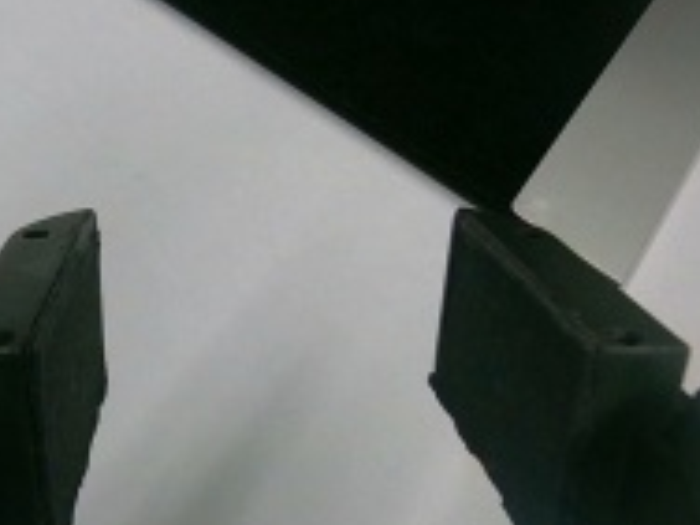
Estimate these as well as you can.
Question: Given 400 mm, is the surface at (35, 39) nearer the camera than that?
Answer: Yes

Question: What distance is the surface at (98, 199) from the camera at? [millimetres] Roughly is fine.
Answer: ~167 mm

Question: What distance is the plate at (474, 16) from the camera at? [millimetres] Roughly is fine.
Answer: ~221 mm

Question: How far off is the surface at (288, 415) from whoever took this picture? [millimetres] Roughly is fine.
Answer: ~154 mm

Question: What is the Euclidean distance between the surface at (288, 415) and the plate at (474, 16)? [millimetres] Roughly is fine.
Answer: ~122 mm

